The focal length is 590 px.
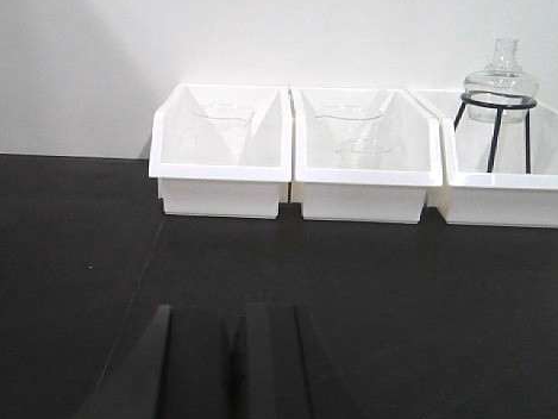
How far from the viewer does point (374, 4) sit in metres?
0.768

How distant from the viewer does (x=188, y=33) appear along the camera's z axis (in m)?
0.771

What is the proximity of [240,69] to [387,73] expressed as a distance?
0.648ft

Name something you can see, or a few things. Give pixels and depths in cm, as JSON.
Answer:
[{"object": "black tripod stand", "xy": [499, 106], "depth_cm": 65.6}]

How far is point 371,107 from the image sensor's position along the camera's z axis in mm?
797

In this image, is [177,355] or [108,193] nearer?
[177,355]

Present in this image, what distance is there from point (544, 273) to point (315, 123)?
11.14 inches

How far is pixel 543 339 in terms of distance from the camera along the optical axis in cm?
46.9

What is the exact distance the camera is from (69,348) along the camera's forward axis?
16.42 inches

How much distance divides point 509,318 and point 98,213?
1.381 ft

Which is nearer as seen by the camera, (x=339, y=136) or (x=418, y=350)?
(x=418, y=350)

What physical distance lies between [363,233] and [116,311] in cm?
27.9

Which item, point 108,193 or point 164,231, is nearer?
point 164,231

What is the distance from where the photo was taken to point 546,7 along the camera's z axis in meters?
0.780

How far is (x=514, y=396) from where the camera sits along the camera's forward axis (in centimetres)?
40.5

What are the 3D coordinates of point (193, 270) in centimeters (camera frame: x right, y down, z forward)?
(-7.8, 5.6, 53.4)

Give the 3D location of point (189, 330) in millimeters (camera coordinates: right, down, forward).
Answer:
(-16, 21, 104)

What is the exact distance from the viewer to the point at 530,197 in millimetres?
646
